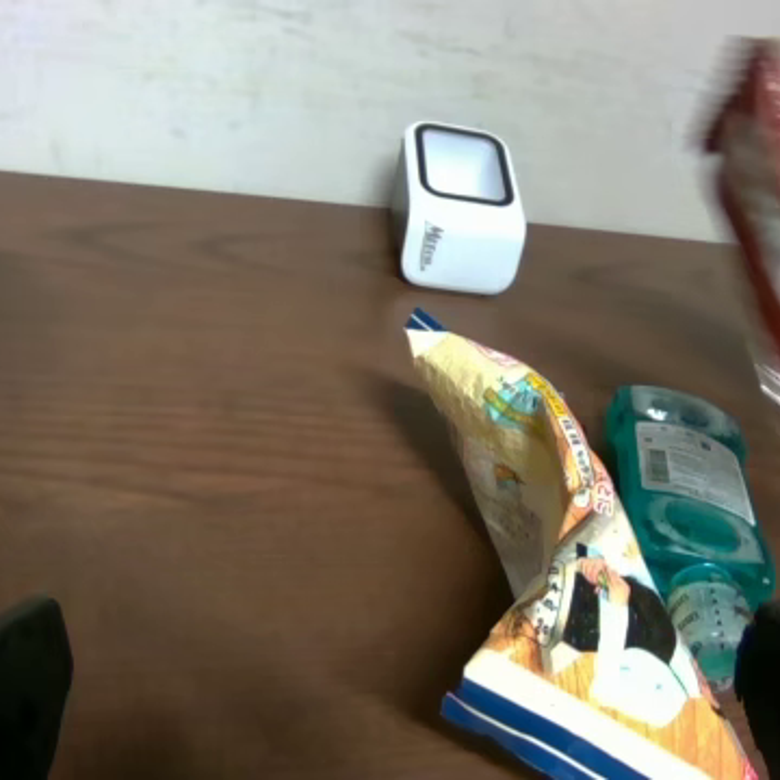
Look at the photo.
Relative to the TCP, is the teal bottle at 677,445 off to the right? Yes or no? yes
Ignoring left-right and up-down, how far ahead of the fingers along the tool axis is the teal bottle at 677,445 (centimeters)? approx. 24.3 cm
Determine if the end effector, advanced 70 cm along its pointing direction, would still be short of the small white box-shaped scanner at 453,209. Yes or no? no
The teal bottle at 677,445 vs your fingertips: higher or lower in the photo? higher
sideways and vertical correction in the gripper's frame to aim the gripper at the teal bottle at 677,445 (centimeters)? 14.3 cm right, 11.2 cm down
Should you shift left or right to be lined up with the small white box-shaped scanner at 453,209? right
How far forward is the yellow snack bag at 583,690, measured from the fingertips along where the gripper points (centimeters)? approx. 7.1 cm
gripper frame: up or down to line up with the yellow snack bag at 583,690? down
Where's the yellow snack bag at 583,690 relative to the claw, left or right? right
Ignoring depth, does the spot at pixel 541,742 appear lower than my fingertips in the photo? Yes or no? yes
